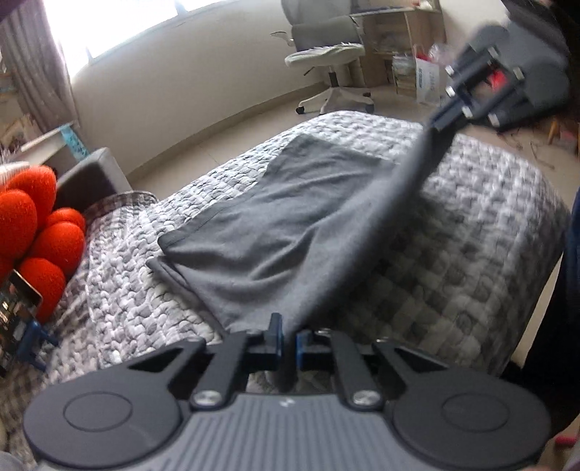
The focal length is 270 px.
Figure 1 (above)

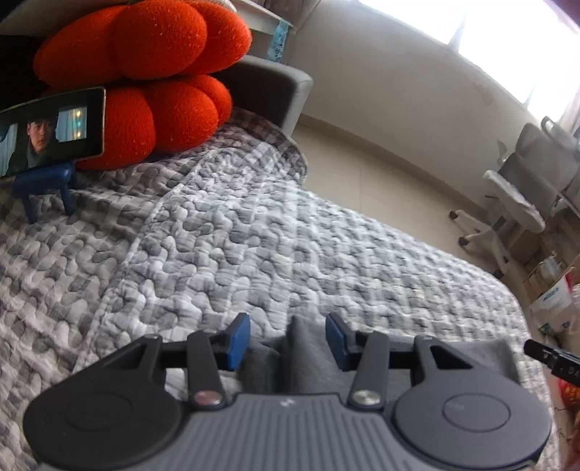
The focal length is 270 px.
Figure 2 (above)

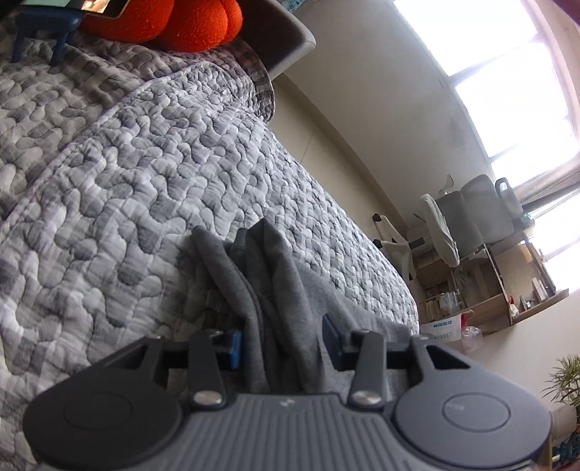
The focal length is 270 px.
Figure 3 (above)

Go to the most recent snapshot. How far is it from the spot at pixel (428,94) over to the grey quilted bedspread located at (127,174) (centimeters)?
216.5

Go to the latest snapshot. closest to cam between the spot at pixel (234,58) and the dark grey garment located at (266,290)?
dark grey garment located at (266,290)

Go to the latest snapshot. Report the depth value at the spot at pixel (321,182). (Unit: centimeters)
151.7

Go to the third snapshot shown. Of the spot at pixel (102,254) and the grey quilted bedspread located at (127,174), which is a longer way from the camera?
grey quilted bedspread located at (127,174)

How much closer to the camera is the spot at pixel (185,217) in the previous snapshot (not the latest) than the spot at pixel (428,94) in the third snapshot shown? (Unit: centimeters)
132.4

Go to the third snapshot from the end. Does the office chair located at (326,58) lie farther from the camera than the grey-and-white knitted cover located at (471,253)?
yes

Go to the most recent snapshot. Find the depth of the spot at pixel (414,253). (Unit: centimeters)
198.3

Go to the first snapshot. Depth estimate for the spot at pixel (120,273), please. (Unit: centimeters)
33.1

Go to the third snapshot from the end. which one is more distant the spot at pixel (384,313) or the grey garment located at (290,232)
grey garment located at (290,232)

